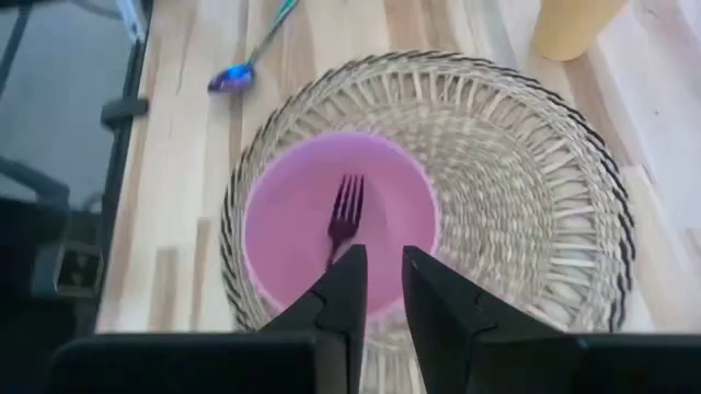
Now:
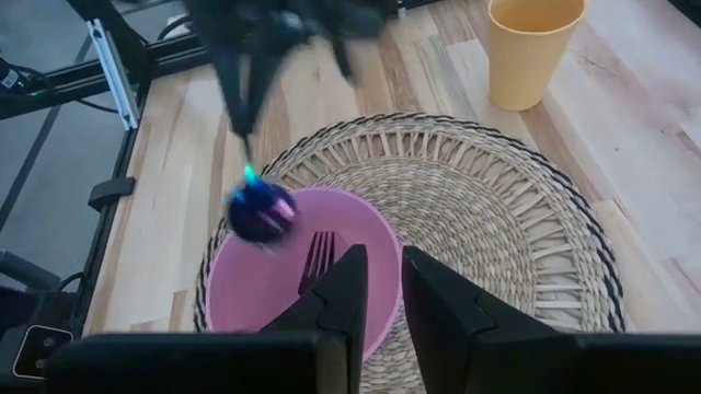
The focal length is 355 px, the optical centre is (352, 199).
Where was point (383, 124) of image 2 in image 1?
[417, 62]
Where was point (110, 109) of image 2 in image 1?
[111, 14]
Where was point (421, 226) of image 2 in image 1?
[448, 175]
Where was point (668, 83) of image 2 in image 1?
out of view
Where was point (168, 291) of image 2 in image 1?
[192, 220]
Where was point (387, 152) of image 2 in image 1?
[418, 94]
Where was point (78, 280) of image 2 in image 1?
[99, 203]
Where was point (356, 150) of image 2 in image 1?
[386, 89]
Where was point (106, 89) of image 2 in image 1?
out of view
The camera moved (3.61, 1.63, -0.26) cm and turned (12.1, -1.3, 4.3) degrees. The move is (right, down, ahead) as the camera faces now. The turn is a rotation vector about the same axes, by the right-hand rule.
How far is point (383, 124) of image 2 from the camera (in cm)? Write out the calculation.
Match in image 1: (417, 62)
Lens distortion: small
Without the rotation = (417, 62) rotated by (-12.1, 1.3, -4.3) degrees = (414, 138)
Disparity in x = 414 - 383 = 31 px
Pixels from centre = 414 - 352 = 62 px
Depth = (focal length × move right - pixels from centre × move ahead) / disparity = (355 × 3.61 - 62 × (-0.26)) / 31 = (1281.55 - (-16.12)) / 31 = 1297.67 / 31 = 41.9 cm
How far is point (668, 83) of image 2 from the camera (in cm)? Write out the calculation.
Match in image 1: out of view, so can't triangulate
Estimated depth ≈ 37.5 cm
